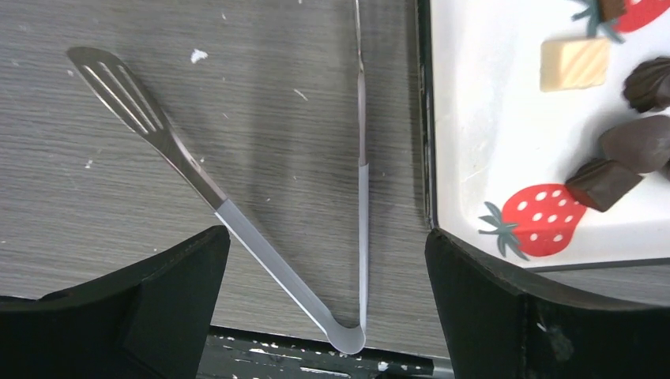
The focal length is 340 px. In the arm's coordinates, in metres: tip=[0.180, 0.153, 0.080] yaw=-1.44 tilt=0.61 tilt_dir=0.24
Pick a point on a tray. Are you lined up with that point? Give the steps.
Tray: at (510, 134)
Where the gripper would land, going straight down: (334, 191)
Gap right in the image ≈ 0.104 m
Gap up in the image ≈ 0.038 m
Image right, in the arm's axes = (cos(yaw), sin(yaw)) = (cos(-1.44), sin(-1.44)) = (0.130, -0.991)
Image up, in the arm's axes = (-sin(yaw), cos(yaw)) = (0.991, 0.130)
Move = gap right × image right + gap up × image up = 0.104 × (0.130, -0.991) + 0.038 × (0.991, 0.130) = (0.051, -0.098) m
Goal = tip + move = (0.180, 0.153) + (0.051, -0.098) = (0.231, 0.055) m
Length of the move = √(0.051² + (-0.098)²) = 0.110 m
Lined up (within 0.02 m)? 0.110 ≥ 0.02, so no
